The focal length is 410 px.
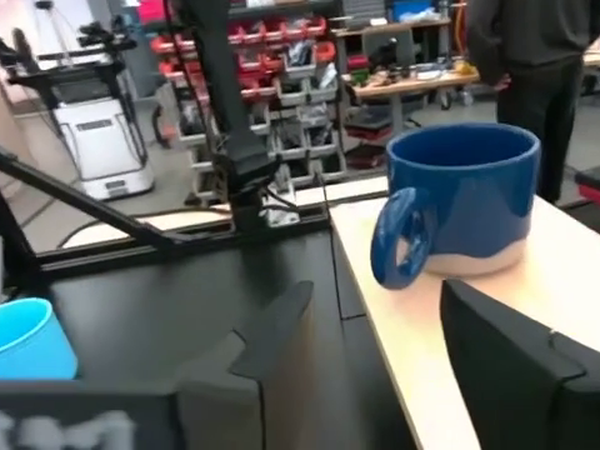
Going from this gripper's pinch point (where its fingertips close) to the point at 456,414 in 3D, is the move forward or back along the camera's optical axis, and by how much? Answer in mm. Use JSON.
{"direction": "forward", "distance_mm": 80}

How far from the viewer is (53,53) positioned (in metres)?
3.221

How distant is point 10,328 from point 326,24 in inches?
84.00

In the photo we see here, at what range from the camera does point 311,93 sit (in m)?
2.241

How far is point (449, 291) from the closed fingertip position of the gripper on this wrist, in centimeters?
2.0

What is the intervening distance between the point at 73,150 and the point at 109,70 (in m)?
0.747

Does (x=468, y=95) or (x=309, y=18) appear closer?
(x=309, y=18)

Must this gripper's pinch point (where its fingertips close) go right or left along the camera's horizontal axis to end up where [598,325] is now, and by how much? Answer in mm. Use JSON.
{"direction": "right", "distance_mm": 151}

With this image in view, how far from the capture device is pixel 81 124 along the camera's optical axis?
342.5 centimetres

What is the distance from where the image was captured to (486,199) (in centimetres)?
24.4

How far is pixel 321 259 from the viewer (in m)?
0.602

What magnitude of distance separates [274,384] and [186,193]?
3515 mm

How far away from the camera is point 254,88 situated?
2266 mm

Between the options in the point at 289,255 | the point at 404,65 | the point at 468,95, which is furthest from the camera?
the point at 468,95

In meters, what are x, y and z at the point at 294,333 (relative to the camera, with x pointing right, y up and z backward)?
(-0.001, -0.021, -0.077)

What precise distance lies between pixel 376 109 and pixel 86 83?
7.829 feet

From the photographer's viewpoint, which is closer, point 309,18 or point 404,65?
point 309,18

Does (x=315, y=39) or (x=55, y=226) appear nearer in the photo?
(x=315, y=39)

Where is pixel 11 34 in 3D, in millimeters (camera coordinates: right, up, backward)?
(-2152, 1432, -3243)

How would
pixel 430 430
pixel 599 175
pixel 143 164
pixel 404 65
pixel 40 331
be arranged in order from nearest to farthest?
pixel 430 430
pixel 40 331
pixel 599 175
pixel 404 65
pixel 143 164

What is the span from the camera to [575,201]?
7.382ft

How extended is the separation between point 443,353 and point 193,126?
2.304m

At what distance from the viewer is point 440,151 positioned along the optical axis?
0.329 meters

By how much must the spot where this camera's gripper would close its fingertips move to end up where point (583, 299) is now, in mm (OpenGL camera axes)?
(157, -27, -130)

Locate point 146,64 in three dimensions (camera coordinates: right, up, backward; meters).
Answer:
(-1.233, 1.303, -3.404)

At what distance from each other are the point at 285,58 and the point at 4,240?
184.5cm

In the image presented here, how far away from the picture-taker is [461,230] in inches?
9.94
